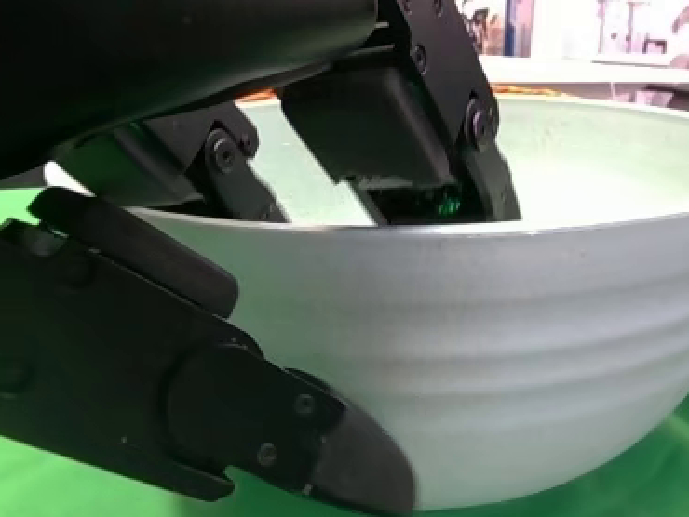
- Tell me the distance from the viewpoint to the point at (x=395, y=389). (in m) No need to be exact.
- 0.15 meters
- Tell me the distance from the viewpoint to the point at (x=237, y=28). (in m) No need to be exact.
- 0.09 meters
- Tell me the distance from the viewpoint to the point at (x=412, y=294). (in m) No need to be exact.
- 0.14 meters
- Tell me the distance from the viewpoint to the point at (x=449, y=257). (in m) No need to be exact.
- 0.13 meters
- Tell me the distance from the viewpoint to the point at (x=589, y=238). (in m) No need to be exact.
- 0.14 meters
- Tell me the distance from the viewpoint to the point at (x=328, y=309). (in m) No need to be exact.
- 0.14 meters
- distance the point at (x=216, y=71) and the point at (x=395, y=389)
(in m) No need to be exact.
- 0.08 meters
